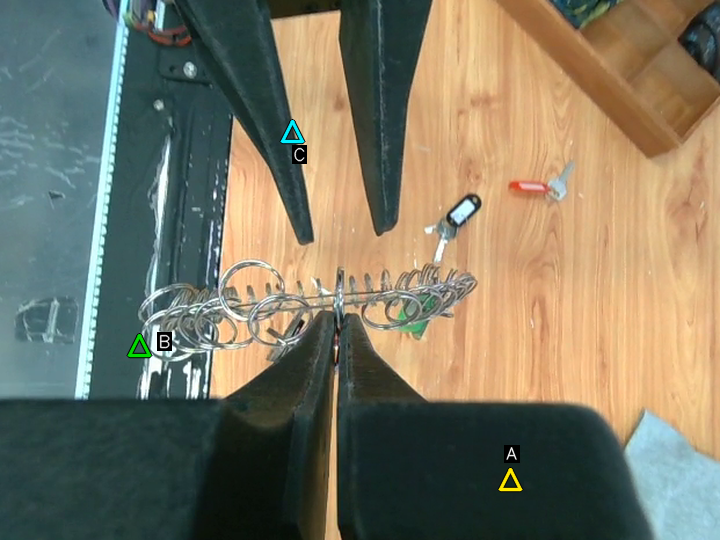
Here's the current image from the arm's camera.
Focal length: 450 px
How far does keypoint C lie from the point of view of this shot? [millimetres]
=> I'd say 117 mm.
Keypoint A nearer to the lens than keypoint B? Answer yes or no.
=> yes
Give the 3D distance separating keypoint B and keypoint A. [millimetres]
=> approx 497 mm
